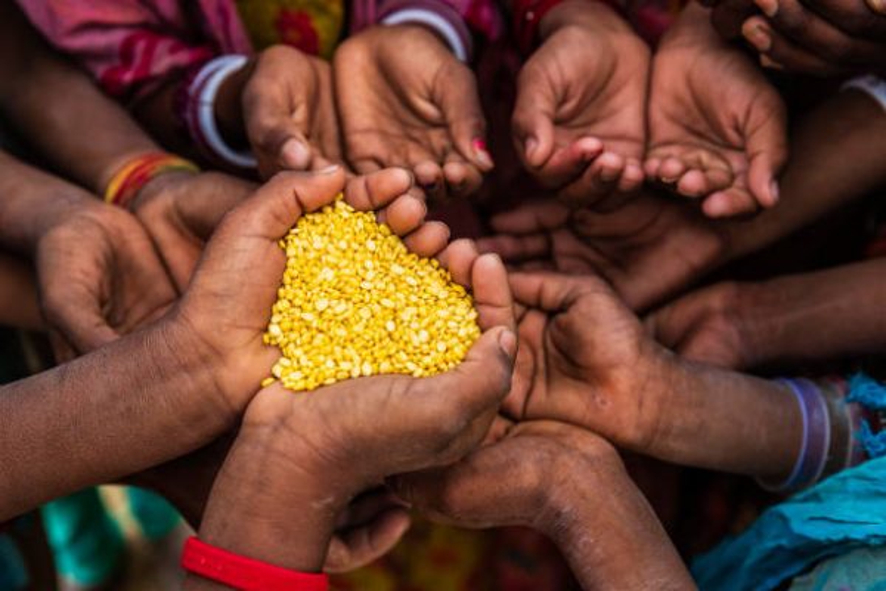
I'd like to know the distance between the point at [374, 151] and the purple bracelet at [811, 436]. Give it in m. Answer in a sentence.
The point at [374, 151] and the purple bracelet at [811, 436] are 0.253 m apart.
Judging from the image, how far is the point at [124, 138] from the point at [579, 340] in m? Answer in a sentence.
As the crow flies, the point at [124, 138] to the point at [579, 340] is 0.286 m.
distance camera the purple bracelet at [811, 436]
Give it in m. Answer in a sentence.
The purple bracelet at [811, 436] appears at a camera distance of 0.653 m.
